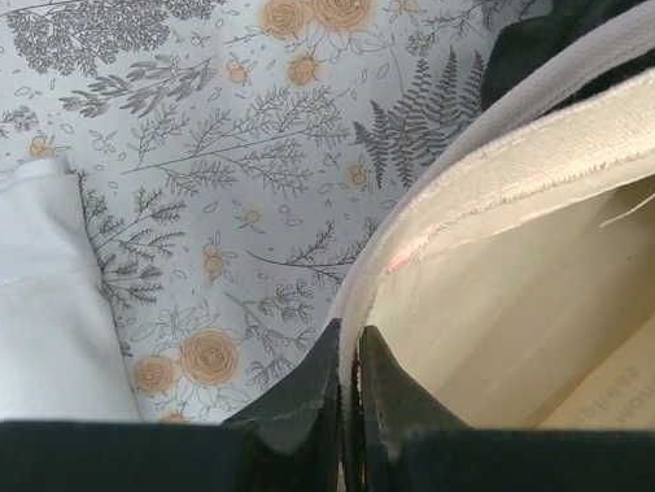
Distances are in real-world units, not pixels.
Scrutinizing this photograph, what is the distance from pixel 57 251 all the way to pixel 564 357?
1.116ft

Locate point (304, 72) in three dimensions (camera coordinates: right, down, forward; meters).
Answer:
(-0.016, -0.120, 0.355)

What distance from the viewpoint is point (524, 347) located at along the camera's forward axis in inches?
13.07

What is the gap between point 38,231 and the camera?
0.326 metres

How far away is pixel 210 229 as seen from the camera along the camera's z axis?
356mm

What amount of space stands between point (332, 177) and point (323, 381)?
26.7cm

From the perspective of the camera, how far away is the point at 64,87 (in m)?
0.361

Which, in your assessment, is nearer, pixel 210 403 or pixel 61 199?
pixel 61 199

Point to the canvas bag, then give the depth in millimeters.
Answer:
(564,330), 330 millimeters

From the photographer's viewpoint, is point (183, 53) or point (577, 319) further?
point (183, 53)

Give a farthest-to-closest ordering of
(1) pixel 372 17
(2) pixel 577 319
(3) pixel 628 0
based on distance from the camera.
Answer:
(1) pixel 372 17 → (2) pixel 577 319 → (3) pixel 628 0

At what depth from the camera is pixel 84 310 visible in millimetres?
333

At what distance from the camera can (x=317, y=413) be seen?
0.266 ft

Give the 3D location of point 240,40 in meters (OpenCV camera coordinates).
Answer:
(-0.059, -0.141, 0.357)

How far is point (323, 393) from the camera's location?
9.0 cm

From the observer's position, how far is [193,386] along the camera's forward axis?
0.355 metres

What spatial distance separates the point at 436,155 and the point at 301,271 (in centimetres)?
12.4

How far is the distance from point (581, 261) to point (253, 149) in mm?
232
